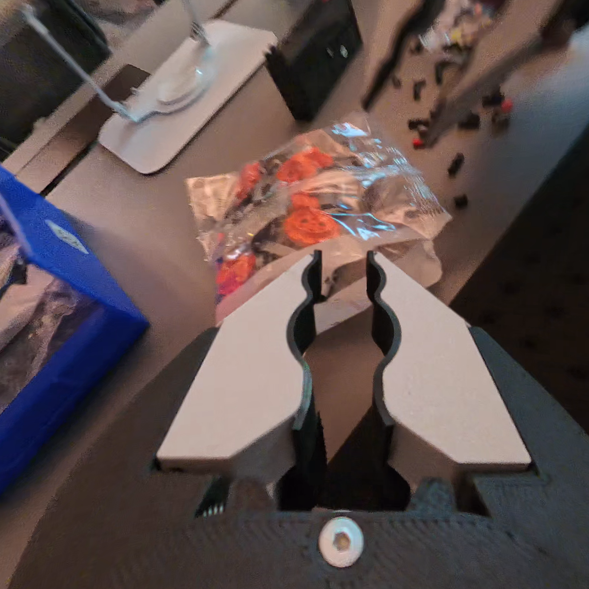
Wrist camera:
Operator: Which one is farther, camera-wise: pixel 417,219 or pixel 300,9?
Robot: It's pixel 300,9.
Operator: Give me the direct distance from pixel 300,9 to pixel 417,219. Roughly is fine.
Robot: 0.38 m or so.
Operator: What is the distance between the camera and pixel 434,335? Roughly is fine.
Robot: It's 0.09 m away.
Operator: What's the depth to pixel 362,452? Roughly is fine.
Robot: 0.19 m.
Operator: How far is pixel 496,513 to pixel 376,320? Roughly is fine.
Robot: Somewhere around 0.06 m.
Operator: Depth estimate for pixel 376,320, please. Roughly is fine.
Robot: 0.10 m, roughly.
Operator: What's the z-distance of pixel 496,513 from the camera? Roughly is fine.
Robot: About 0.05 m from the camera.
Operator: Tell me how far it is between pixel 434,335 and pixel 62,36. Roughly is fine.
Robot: About 1.61 m, straight-line.
